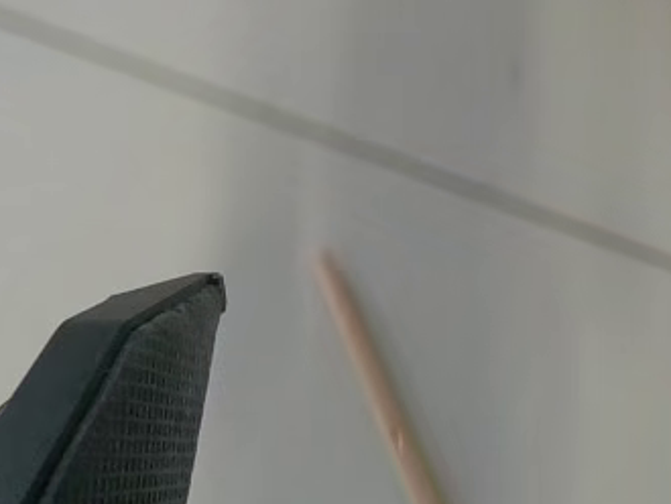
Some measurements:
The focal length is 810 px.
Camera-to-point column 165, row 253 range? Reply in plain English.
Somewhere near 179 mm.
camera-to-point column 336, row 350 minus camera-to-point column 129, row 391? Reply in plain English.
Depth difference is 107 mm.
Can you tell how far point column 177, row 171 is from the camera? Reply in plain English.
Maybe 182 mm.
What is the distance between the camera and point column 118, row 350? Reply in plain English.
Estimated at 78 mm.
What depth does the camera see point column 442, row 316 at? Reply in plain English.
About 190 mm.
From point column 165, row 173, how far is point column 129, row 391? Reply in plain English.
I get 111 mm.
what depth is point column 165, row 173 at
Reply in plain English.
Approximately 182 mm.
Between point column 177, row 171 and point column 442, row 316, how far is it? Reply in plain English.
Looks like 69 mm.
